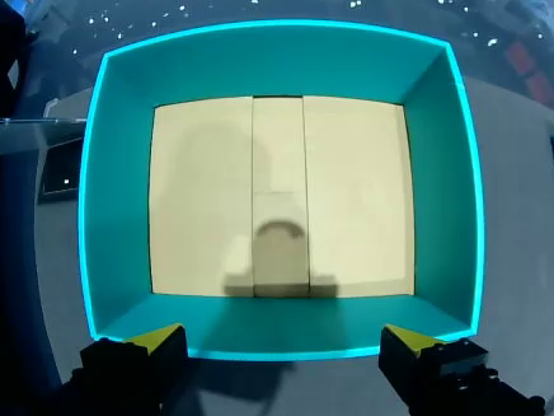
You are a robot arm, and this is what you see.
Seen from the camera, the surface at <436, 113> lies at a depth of 25 cm.
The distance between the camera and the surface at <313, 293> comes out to 32 cm.
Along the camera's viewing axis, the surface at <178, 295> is 32 cm out.
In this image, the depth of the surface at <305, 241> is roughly 33 cm.
